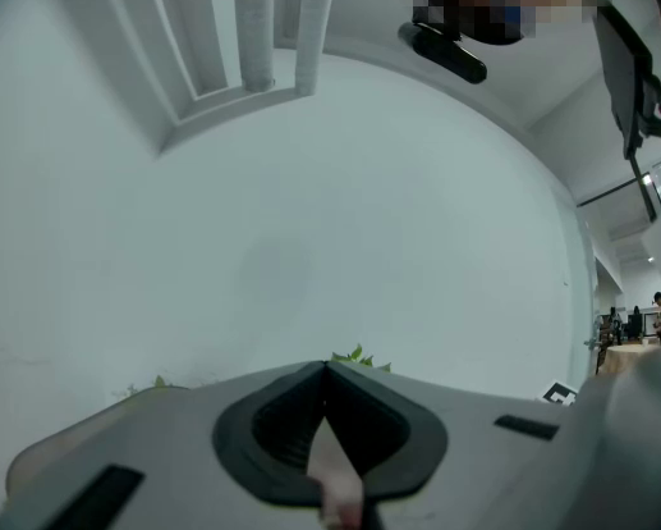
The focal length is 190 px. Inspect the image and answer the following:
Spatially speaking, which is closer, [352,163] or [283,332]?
[283,332]

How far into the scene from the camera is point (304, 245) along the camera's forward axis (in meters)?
0.541

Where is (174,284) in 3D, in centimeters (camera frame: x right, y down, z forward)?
(-43.2, 5.3, 44.3)

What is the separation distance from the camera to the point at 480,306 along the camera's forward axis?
24.98 inches

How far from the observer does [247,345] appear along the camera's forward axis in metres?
0.457

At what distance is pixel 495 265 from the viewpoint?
0.692 meters

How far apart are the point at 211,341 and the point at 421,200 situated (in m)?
0.815

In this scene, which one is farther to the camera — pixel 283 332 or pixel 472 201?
pixel 472 201

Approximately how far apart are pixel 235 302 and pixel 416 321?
0.534 meters

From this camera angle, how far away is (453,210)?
2.260 ft

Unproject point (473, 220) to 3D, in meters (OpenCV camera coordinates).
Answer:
(0.606, -0.189, 0.707)

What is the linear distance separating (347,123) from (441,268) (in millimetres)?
654

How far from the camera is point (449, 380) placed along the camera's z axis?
553 millimetres

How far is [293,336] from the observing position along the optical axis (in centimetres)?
48.6

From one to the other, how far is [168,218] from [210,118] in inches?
17.18

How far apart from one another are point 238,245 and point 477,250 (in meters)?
0.870

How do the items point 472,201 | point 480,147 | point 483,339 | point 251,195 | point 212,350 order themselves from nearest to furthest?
point 212,350 < point 251,195 < point 483,339 < point 472,201 < point 480,147

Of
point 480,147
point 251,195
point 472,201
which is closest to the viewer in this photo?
point 251,195

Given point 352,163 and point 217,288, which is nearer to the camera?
point 217,288

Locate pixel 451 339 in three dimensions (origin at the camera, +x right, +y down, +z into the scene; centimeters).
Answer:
(42.1, 25.6, 58.2)

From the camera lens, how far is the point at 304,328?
0.496 m

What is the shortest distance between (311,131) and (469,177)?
29.22 inches

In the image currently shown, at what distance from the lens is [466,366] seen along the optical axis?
0.576m
